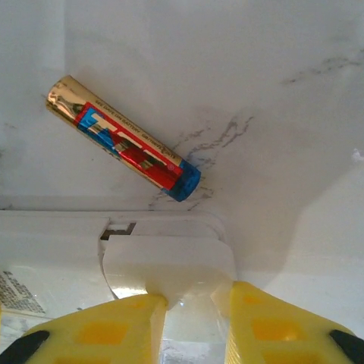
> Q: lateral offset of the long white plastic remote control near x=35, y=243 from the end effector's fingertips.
left: 49 mm
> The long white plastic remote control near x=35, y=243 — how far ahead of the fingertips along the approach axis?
~9 mm
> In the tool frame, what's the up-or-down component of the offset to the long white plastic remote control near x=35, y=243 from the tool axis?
up: 15 mm
